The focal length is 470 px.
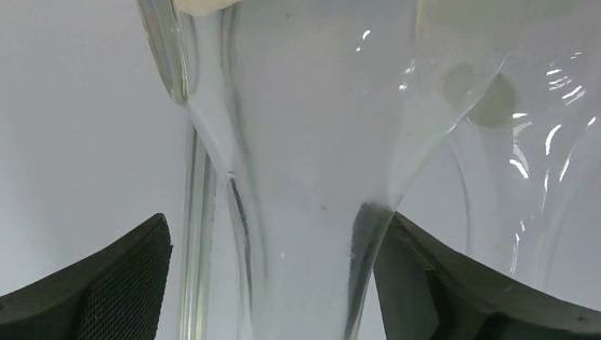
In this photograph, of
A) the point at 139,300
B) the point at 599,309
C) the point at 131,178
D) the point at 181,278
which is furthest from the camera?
the point at 181,278

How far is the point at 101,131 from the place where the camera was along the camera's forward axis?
563 mm

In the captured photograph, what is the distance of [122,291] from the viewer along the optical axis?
0.095m

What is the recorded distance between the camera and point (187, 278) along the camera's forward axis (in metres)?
0.666

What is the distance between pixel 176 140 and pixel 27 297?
0.579 meters

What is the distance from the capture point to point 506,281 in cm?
9.3

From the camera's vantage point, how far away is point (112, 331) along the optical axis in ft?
0.295

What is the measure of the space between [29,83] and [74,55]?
0.198ft

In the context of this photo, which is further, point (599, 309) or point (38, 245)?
point (38, 245)

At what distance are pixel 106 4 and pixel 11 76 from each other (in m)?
0.140

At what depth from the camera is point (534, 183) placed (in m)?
0.368

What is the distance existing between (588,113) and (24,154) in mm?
544

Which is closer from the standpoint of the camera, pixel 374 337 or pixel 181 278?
pixel 374 337

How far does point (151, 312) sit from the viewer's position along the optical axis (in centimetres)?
11.9

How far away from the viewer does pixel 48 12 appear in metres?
0.497

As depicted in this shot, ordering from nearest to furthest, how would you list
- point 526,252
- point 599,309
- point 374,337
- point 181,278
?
1. point 599,309
2. point 526,252
3. point 374,337
4. point 181,278

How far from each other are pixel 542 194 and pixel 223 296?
443 millimetres

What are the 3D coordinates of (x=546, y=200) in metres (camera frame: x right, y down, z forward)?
(0.188, 0.023, 0.364)

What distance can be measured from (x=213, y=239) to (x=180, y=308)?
111 mm

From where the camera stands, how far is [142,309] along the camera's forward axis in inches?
4.36

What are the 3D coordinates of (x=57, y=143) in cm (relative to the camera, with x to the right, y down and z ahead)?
(-28.5, -3.1, 52.7)

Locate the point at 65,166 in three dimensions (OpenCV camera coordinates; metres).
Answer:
(-0.281, -0.004, 0.538)

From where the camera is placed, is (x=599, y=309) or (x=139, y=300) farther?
(x=599, y=309)
